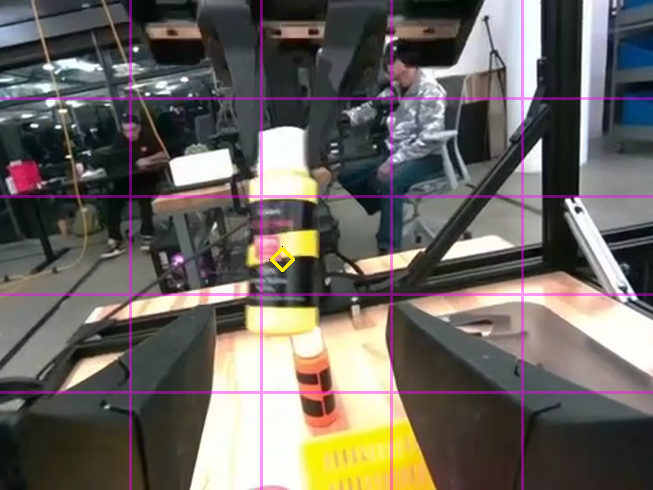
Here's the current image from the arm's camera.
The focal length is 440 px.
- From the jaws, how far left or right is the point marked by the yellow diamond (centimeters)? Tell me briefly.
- 0.4 centimeters left, more or less.
